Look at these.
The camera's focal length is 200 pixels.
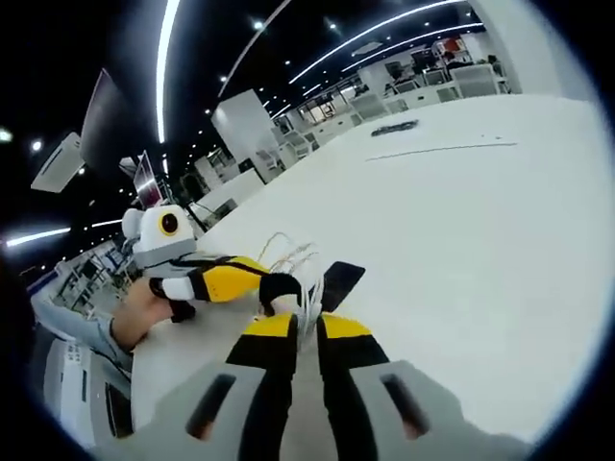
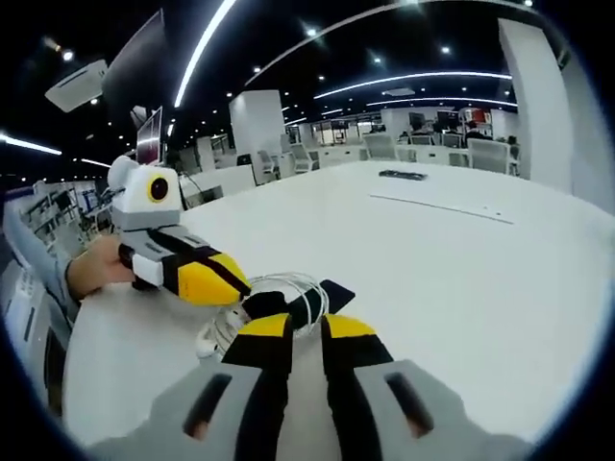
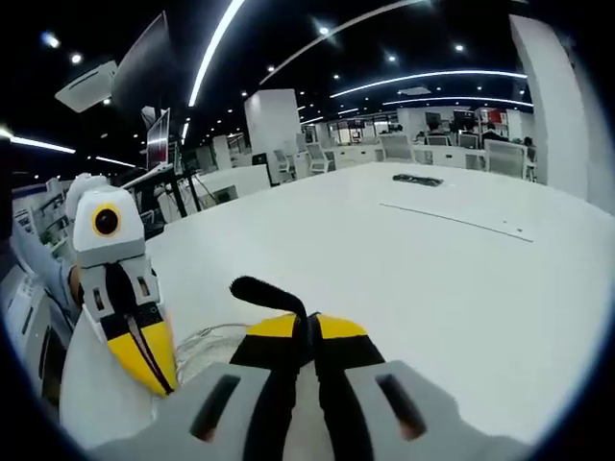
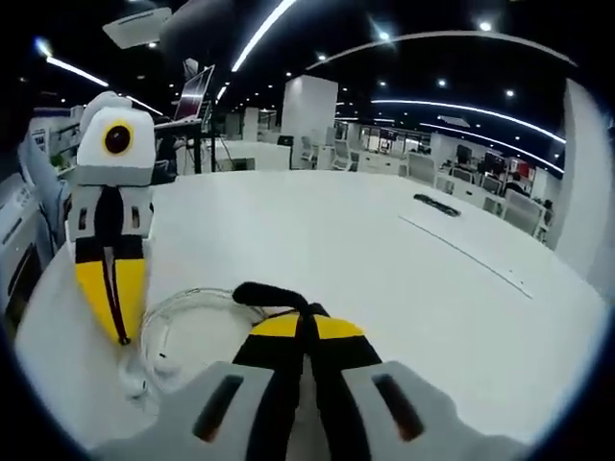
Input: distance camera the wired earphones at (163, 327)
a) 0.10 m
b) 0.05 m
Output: a
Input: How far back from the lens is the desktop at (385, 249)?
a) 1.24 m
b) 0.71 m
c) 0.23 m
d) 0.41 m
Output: c
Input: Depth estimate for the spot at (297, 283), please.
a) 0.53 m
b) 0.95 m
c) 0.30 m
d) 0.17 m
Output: d
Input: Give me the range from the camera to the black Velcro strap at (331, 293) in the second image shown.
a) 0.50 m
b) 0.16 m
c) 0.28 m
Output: b
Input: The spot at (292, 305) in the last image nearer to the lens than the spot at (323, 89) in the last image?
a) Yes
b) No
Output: a
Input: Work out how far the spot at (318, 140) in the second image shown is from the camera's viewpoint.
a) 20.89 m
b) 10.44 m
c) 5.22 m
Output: c
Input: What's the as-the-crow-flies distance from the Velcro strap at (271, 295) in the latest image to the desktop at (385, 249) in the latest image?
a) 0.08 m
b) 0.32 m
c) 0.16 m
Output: c
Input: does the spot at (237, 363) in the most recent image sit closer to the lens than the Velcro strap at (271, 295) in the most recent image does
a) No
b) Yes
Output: b
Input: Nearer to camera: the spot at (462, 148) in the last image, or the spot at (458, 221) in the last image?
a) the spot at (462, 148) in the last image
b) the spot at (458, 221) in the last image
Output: b
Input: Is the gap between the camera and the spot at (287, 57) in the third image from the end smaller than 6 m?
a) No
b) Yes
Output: b
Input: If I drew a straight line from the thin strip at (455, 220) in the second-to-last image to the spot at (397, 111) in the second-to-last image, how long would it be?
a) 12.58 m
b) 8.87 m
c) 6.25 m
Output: c
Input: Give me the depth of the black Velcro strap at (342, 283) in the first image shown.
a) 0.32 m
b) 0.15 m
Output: b
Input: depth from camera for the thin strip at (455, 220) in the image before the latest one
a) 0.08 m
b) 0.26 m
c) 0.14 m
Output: b
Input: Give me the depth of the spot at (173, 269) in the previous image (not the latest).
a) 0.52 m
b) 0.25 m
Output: b
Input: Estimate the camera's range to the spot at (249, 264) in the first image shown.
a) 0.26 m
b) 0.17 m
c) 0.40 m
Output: b
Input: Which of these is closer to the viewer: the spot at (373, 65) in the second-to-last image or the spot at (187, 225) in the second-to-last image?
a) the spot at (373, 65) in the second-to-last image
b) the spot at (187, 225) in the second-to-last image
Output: b
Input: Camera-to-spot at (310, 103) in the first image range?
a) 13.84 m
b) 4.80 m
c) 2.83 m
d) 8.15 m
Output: b
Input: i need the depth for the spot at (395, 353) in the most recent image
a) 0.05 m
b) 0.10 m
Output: b
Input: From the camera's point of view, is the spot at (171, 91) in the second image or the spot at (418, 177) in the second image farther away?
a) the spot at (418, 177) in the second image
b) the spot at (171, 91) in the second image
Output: b
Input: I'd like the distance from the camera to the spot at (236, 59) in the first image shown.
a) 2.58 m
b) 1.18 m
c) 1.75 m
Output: a
